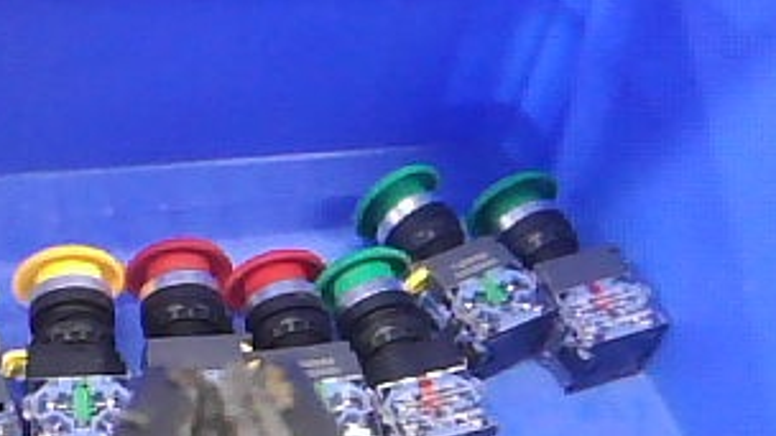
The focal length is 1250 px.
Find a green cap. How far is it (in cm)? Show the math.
Pixel: (419, 179)
Opposite edges: (356, 226), (429, 166)
Size in the image = √((429 − 356)² + (226 − 166)²) = 94 px
Actual size ≈ 3.5 cm
Distance from the camera = focal length × actual size / size in the image = 1250 × 3.5 / 94 = 46.5 cm
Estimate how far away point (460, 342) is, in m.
0.433
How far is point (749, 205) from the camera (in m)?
0.400
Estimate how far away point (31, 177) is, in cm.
49.4
